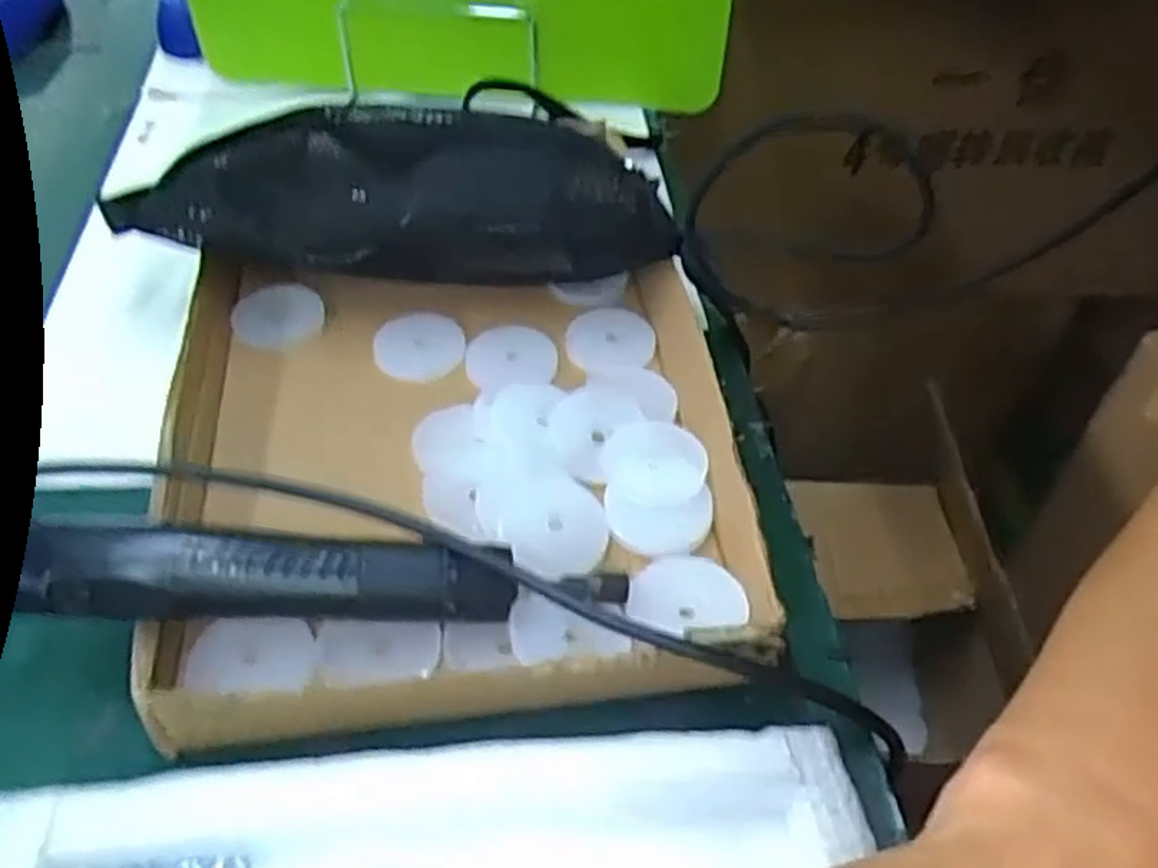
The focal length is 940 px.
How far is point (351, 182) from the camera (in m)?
0.52
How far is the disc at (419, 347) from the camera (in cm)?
53.6
